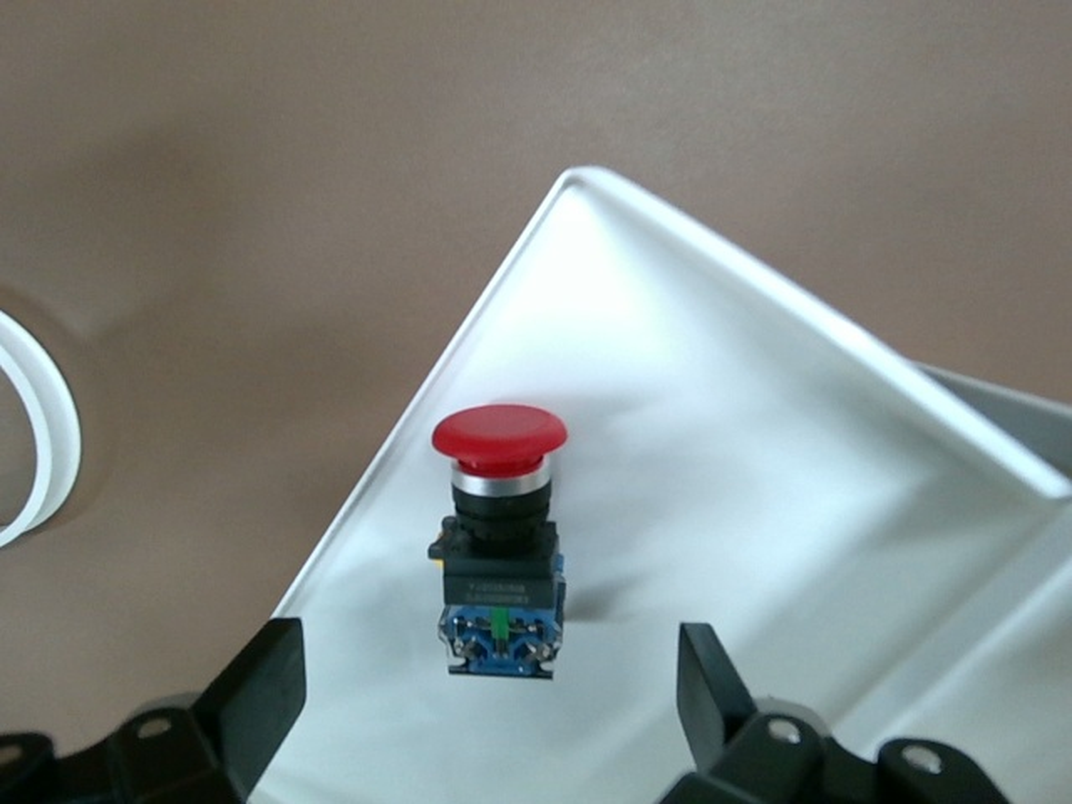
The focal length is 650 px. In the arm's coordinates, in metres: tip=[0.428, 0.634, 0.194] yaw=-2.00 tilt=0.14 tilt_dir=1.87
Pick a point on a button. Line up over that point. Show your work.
Button: pixel (498, 521)
Spot straight below the gripper: (512, 586)
Error right in the picture ≈ -0.002 m
Error up in the picture ≈ 0.022 m
Picture right, in the arm's axes = (cos(yaw), sin(yaw)) = (cos(-2.00), sin(-2.00)) = (-0.416, -0.909)
Picture up, in the arm's axes = (-sin(yaw), cos(yaw)) = (0.909, -0.416)
Move = error right · picture right + error up · picture up = -0.002 · (-0.416, -0.909) + 0.022 · (0.909, -0.416) = (0.021, -0.007) m
Target = tip + move = (0.428, 0.634) + (0.021, -0.007) = (0.449, 0.627) m
Length of the move = √(0.021² + (-0.007)²) = 0.022 m
Lined up before moving (within 0.02 m)? 0.022 ≥ 0.02, so no
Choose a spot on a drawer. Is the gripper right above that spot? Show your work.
Drawer: pixel (721, 505)
Spot straight below the gripper: (512, 586)
Error right in the picture ≈ 0.067 m
Error up in the picture ≈ 0.013 m
Picture right, in the arm's axes = (cos(yaw), sin(yaw)) = (cos(-2.00), sin(-2.00)) = (-0.416, -0.909)
Picture up, in the arm's axes = (-sin(yaw), cos(yaw)) = (0.909, -0.416)
Move = error right · picture right + error up · picture up = 0.067 · (-0.416, -0.909) + 0.013 · (0.909, -0.416) = (-0.016, -0.066) m
Target = tip + move = (0.428, 0.634) + (-0.016, -0.066) = (0.412, 0.568) m
Length of the move = √((-0.016)² + (-0.066)²) = 0.068 m
Lined up (within 0.02 m)? 0.068 ≥ 0.02, so no
